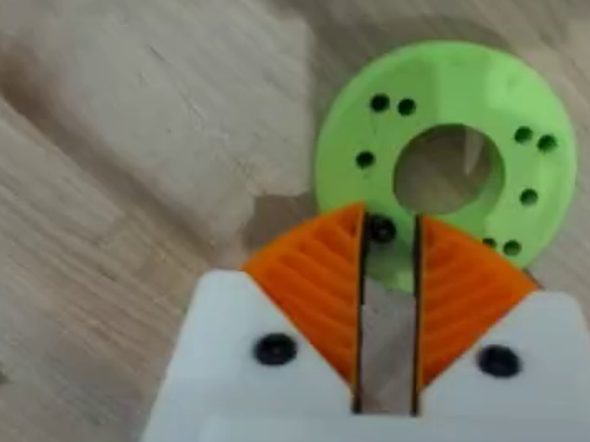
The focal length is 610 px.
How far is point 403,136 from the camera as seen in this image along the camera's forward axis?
0.195 meters

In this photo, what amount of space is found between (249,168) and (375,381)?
99mm

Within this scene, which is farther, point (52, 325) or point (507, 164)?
point (52, 325)

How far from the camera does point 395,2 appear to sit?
197 millimetres

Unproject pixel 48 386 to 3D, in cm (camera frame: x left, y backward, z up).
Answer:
(9.2, -24.7, -6.3)

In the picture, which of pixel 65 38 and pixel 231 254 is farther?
pixel 231 254

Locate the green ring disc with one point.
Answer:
(449, 156)

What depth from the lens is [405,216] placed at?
0.661 feet

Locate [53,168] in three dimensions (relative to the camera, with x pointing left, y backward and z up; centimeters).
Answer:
(8.2, -21.9, 1.8)

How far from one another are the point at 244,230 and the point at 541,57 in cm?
12.2

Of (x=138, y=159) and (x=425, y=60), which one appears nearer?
(x=425, y=60)

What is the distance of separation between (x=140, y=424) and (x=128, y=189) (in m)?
0.097

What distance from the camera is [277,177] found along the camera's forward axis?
0.218 metres

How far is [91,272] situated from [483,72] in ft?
0.508

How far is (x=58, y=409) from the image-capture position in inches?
9.85

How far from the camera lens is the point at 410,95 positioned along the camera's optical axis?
0.192 meters

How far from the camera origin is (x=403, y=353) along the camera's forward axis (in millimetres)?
237

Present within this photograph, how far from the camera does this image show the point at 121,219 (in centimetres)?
22.4
